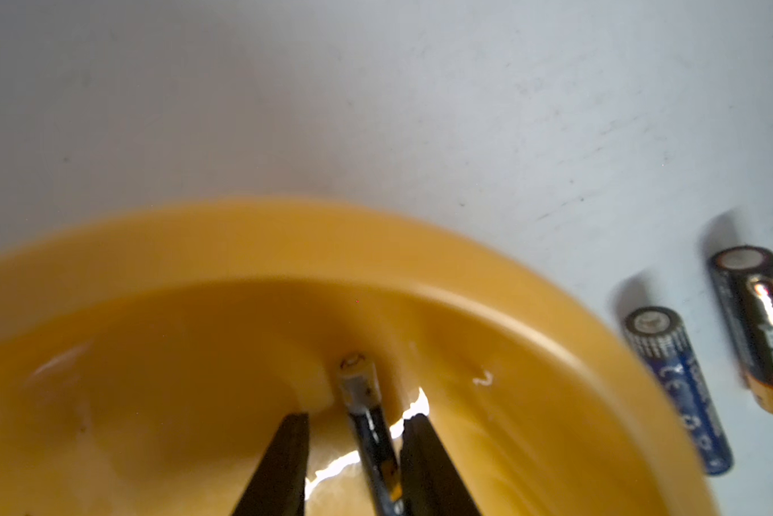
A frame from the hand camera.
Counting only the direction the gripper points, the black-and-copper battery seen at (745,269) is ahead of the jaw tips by 1 in.
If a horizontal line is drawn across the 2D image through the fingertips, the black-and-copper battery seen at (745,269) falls above it.
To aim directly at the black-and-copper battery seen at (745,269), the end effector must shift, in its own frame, up.
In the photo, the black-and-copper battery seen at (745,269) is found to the right of the gripper.
